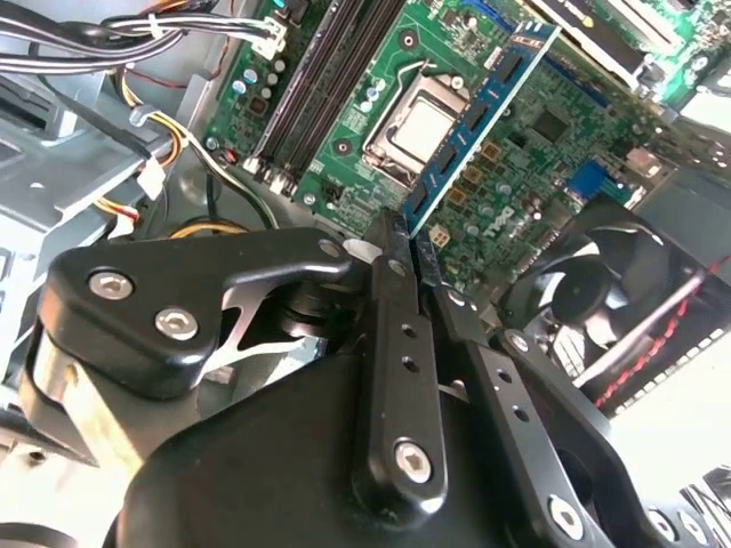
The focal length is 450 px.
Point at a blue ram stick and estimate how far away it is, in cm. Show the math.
Position in the image: (533, 37)
Edges: (407, 218), (542, 23)
Size in the image = sqrt((542 - 407)^2 + (218 - 23)^2) = 237 px
Actual size ≈ 7.8 cm
Depth = focal length * actual size / size in the image = 450 * 7.8 / 237 = 14.8 cm
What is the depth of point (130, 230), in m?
0.268
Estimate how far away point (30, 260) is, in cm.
17.1
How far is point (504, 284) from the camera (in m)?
0.335
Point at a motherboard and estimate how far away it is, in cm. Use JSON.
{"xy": [338, 117], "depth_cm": 28.6}
